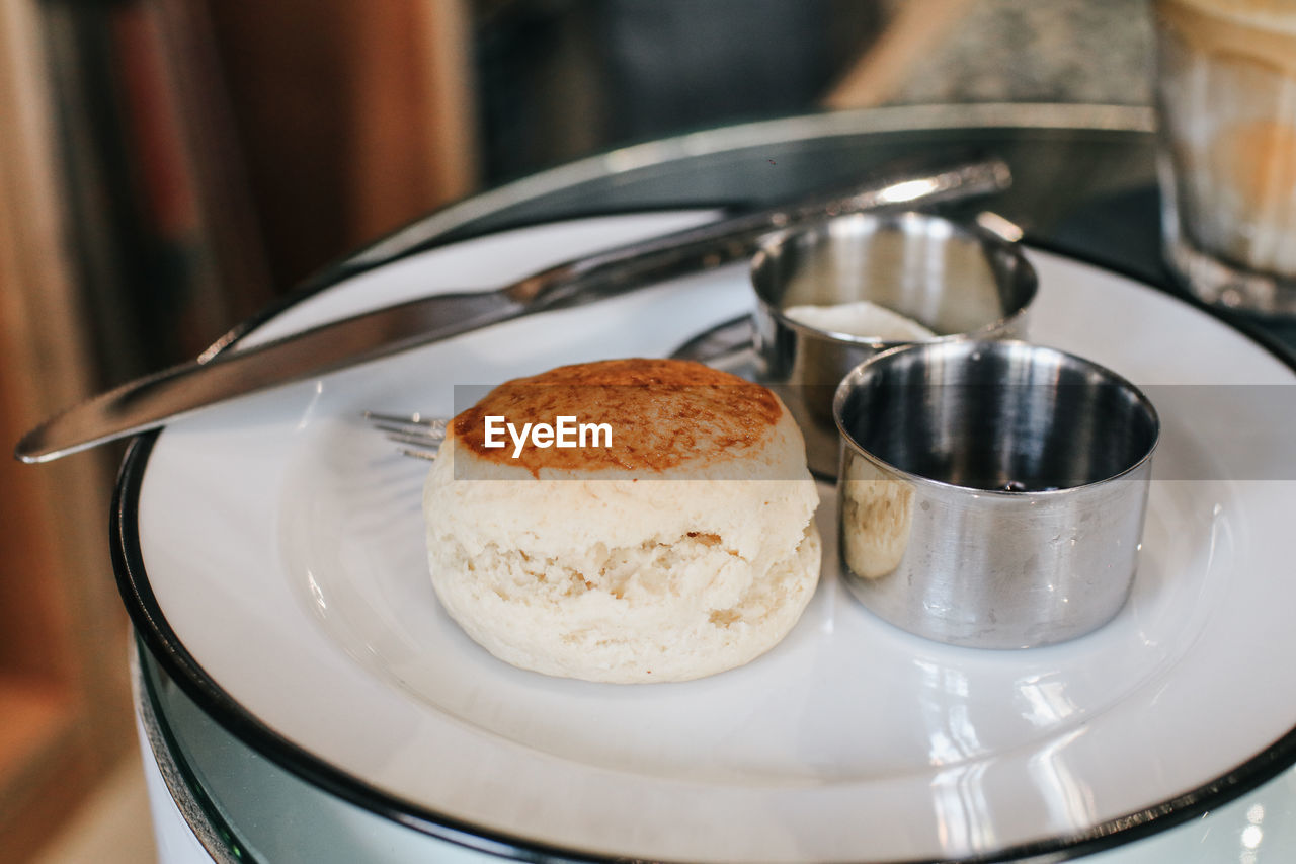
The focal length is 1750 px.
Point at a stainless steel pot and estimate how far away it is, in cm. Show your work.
Pixel: (882, 277)
Endpoints: (757, 351), (1014, 245)
Size in the image = √((1014 − 757)² + (351 − 245)²) = 278 px
Real size ≈ 5.9 cm
Distance from the camera = focal length × real size ÷ size in the image = 1750 × 5.9 ÷ 278 = 37.1 cm
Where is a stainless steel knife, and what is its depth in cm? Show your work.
Pixel: (473, 306)
Endpoints: (22, 439), (1002, 166)
Size in the image = √((1002 − 22)² + (439 − 166)²) = 1017 px
Real size ≈ 20.3 cm
Distance from the camera = focal length × real size ÷ size in the image = 1750 × 20.3 ÷ 1017 = 34.9 cm
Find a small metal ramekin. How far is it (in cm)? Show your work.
Pixel: (991, 490)
Endpoints: (843, 449), (1142, 532)
Size in the image = √((1142 − 843)² + (532 − 449)²) = 310 px
Real size ≈ 5.3 cm
Distance from the camera = focal length × real size ÷ size in the image = 1750 × 5.3 ÷ 310 = 29.9 cm
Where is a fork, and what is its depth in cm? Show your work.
Pixel: (411, 433)
Endpoints: (365, 416), (443, 440)
Size in the image = √((443 − 365)² + (440 − 416)²) = 82 px
Real size ≈ 1.6 cm
Distance from the camera = focal length × real size ÷ size in the image = 1750 × 1.6 ÷ 82 = 34.1 cm
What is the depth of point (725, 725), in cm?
28.2
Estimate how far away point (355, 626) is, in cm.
29.9
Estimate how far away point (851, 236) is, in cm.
37.6
